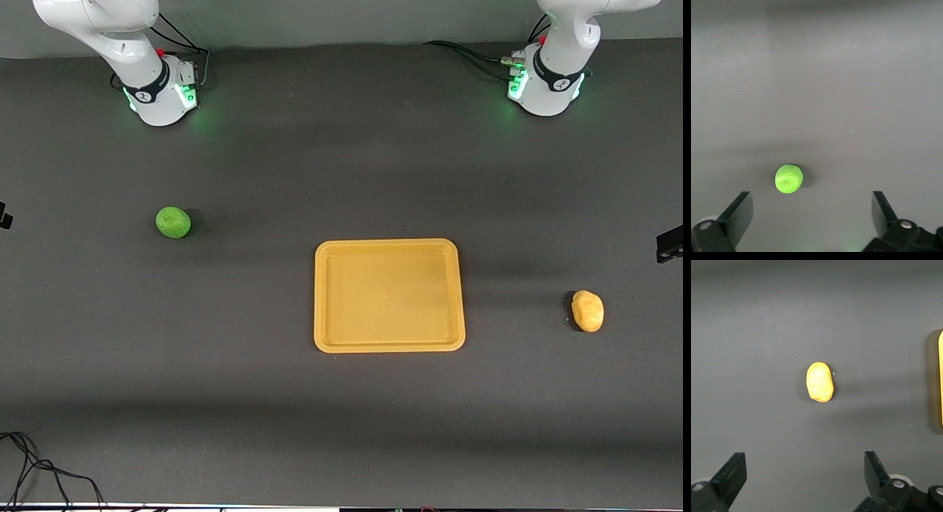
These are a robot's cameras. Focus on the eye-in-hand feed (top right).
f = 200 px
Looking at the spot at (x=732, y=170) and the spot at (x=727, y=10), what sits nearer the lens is the spot at (x=727, y=10).
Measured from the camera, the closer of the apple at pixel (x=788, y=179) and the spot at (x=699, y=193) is the apple at pixel (x=788, y=179).
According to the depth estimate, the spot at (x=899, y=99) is 21.4 in from the camera.
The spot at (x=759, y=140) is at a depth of 22.9 in.
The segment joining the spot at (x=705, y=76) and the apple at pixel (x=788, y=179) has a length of 13.9 in.
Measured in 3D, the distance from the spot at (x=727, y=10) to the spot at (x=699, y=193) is 20.8 in.
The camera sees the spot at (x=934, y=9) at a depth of 19.4 in.
